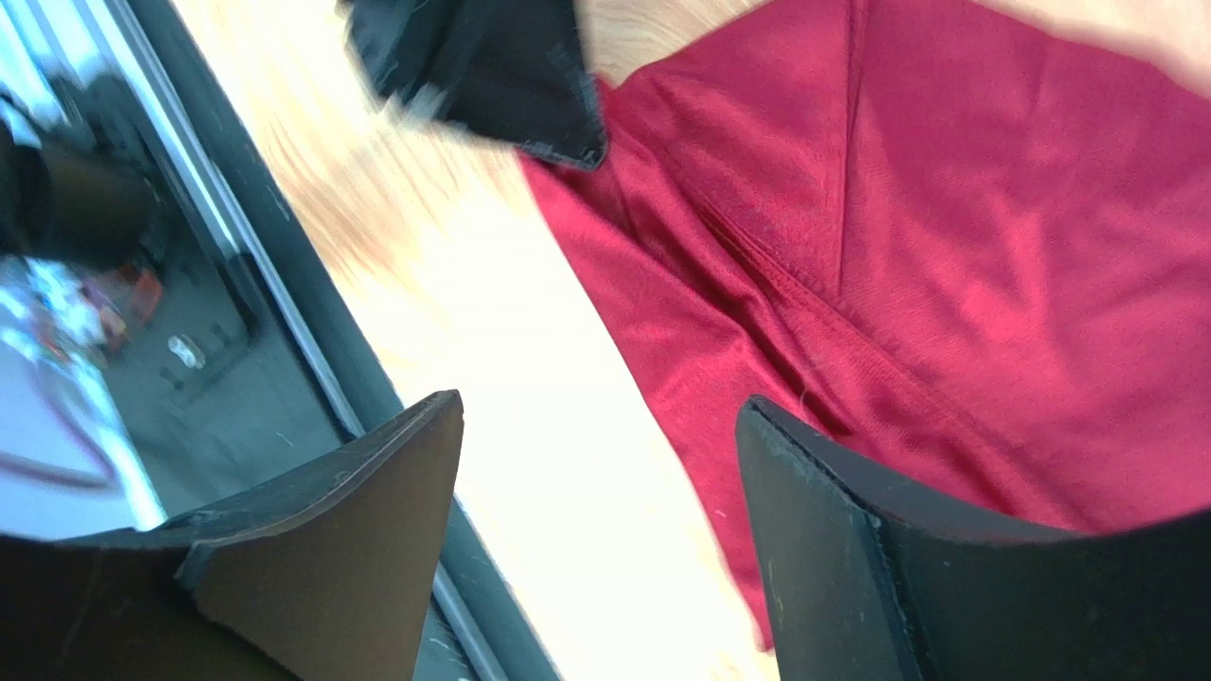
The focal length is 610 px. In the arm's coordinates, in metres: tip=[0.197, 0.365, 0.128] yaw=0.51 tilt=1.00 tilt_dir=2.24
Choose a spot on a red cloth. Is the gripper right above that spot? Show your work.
Red cloth: at (885, 228)
Going straight down, the gripper lands at: (665, 404)
Error right in the image ≈ 0.087 m
Error up in the image ≈ 0.068 m
Image right, in the arm's axes = (cos(yaw), sin(yaw)) = (cos(0.51), sin(0.51)) = (0.873, 0.488)
Image up, in the arm's axes = (-sin(yaw), cos(yaw)) = (-0.488, 0.873)
Move = error right · image right + error up · image up = 0.087 · (0.873, 0.488) + 0.068 · (-0.488, 0.873) = (0.043, 0.102) m
Target = tip + move = (0.197, 0.365) + (0.043, 0.102) = (0.240, 0.467) m
Length of the move = √(0.043² + 0.102²) = 0.111 m
Lined up (within 0.02 m)? 0.111 ≥ 0.02, so no
